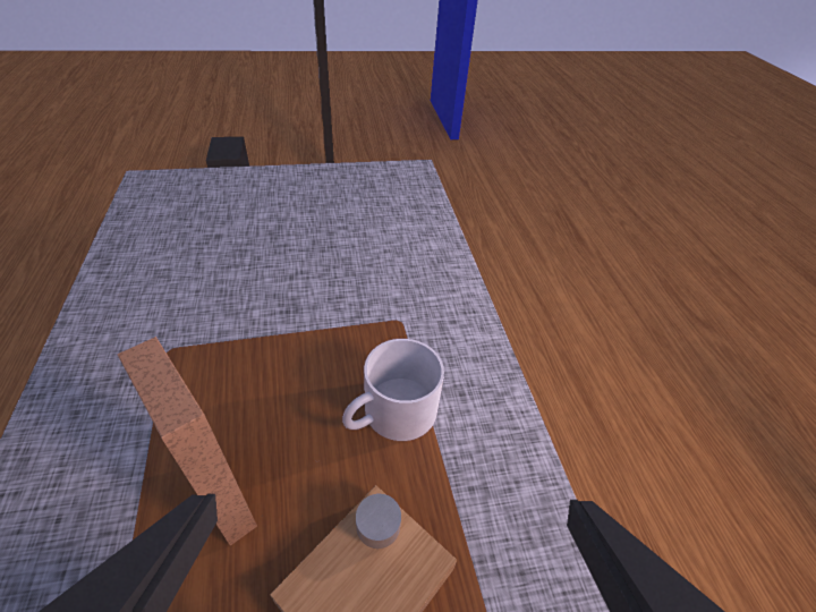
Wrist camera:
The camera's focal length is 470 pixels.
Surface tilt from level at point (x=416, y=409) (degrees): 90
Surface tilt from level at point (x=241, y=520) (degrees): 90
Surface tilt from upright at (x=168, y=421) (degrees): 90
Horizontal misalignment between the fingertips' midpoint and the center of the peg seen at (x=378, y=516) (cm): 12.2
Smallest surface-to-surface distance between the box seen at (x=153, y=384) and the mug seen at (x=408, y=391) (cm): 12.4
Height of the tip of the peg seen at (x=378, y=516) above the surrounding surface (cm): 2.3
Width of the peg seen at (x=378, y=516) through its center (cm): 4.3
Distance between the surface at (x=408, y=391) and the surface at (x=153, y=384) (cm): 32.4
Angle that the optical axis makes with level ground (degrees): 45
